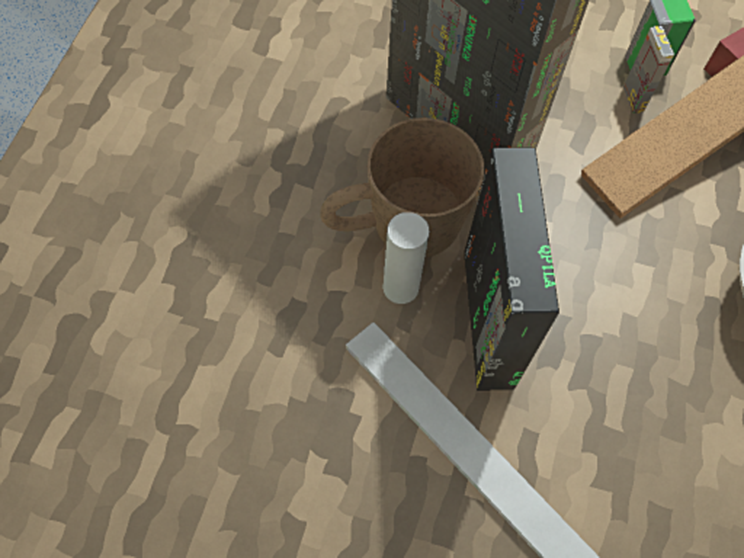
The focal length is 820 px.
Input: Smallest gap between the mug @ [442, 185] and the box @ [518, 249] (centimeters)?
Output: 0.4
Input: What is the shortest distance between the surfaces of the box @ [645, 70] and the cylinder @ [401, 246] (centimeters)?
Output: 21.7
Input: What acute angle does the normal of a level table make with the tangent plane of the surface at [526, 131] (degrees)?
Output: 0
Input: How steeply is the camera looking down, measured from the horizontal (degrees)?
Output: 64
